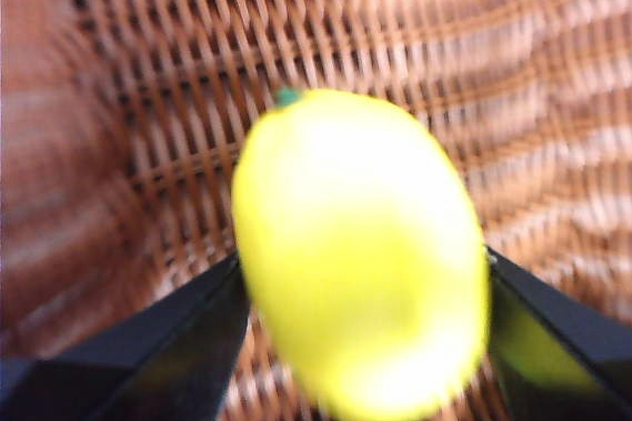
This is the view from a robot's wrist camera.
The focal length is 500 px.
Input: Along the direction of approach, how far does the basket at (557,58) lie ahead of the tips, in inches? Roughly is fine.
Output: 2 in from the fingertips.
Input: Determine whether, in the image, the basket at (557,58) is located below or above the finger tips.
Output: The basket at (557,58) appears above the finger tips in the image.
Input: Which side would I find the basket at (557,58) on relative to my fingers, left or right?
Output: From what I can see, right.
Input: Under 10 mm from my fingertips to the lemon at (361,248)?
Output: no
